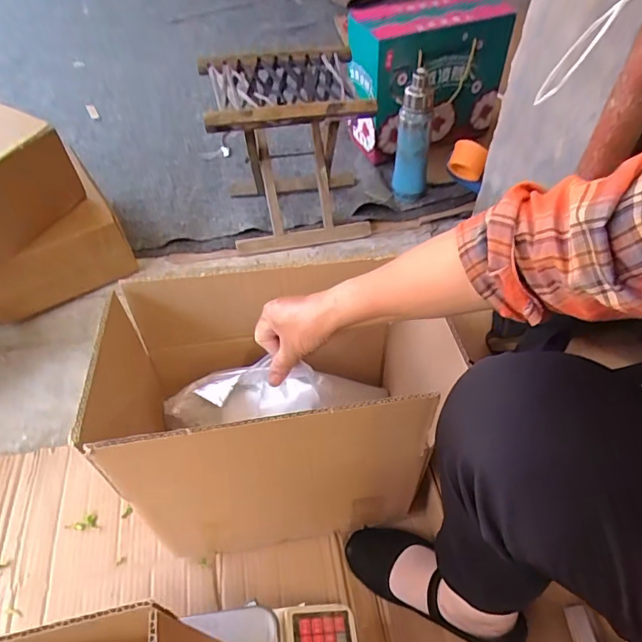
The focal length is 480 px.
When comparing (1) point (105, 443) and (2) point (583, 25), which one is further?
(2) point (583, 25)

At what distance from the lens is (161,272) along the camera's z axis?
3.315 feet

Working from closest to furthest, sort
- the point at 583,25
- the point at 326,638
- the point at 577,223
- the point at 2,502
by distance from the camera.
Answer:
the point at 577,223 < the point at 326,638 < the point at 583,25 < the point at 2,502

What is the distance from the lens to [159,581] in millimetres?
592

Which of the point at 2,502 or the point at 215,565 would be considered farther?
the point at 2,502

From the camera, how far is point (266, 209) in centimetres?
111.5

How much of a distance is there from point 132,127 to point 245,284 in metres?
0.965

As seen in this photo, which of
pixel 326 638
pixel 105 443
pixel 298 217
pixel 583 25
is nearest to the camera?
pixel 105 443

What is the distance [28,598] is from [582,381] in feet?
2.232

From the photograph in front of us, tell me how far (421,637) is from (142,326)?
0.516 m

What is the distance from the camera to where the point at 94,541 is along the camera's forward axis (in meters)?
0.635

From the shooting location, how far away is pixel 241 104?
866mm

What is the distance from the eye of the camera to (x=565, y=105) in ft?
2.063

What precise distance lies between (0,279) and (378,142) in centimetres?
79.2

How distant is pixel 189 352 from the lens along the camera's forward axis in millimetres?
634

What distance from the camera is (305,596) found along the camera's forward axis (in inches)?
23.13

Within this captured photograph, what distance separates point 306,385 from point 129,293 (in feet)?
0.729

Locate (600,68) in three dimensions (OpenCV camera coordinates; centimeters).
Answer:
(32.1, -28.5, 56.1)

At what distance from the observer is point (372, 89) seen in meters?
1.075

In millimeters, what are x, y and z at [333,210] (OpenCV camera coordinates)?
(32, -229, 1065)

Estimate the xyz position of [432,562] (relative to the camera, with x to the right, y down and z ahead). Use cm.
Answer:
(13.7, 29.7, 54.6)

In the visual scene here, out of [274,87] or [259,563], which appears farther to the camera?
[274,87]

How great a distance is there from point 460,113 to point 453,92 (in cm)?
6.4
